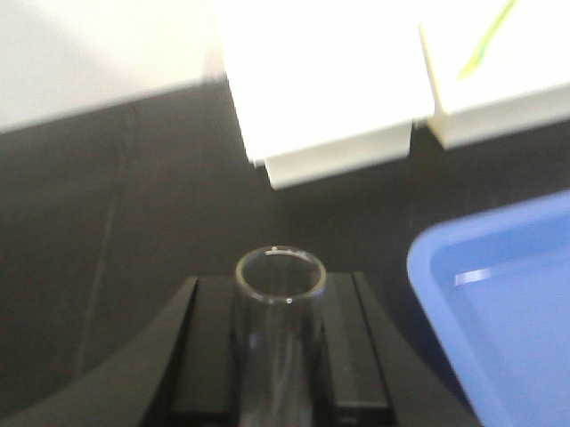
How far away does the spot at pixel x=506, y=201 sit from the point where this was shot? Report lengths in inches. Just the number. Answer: 13.4
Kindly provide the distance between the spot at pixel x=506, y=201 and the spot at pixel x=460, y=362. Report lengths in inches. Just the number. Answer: 6.3
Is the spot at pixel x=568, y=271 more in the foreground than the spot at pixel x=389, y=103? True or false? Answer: True
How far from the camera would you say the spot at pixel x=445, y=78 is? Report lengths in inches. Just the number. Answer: 14.4
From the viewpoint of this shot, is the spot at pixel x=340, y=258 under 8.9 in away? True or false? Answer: False
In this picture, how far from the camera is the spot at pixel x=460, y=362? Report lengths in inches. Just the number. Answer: 9.0
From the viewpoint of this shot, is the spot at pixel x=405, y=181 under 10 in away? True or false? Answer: False
